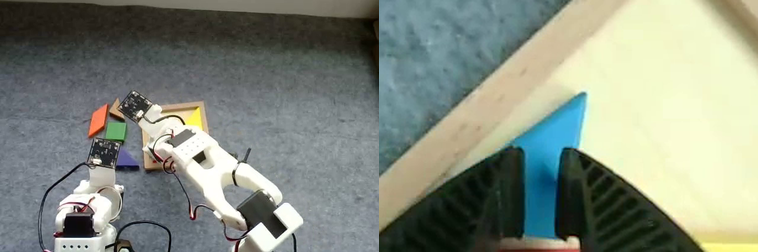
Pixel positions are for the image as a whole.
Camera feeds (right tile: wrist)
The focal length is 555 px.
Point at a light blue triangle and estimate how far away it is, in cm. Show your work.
Position in the image: (564, 127)
Edges: (523, 234), (552, 112)
Apparent size = √((552 - 523)² + (234 - 112)²) = 125 px
Physical size ≈ 2.8 cm
Distance = focal length × physical size / apparent size = 555 × 2.8 / 125 = 12.4 cm
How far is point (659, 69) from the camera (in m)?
0.142
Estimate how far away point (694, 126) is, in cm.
14.2
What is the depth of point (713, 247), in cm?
13.2
